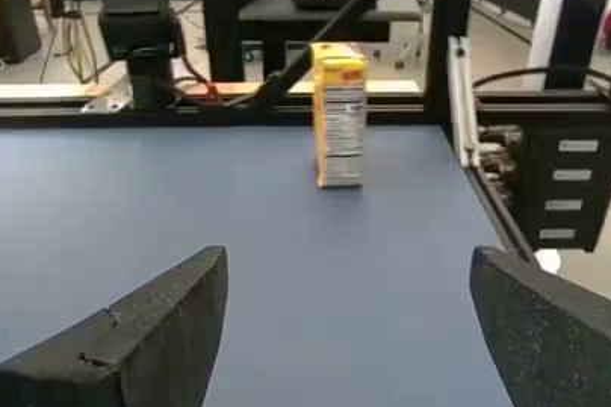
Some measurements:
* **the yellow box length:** 130 mm.
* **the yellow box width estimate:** 46 mm.
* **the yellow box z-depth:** 412 mm.
